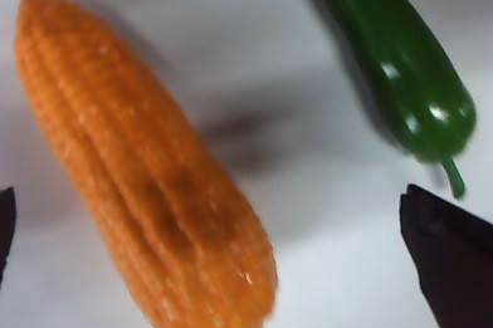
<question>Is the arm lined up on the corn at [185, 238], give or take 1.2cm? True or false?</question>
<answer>false</answer>
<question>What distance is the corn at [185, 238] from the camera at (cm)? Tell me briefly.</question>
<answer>It's 16cm away.</answer>
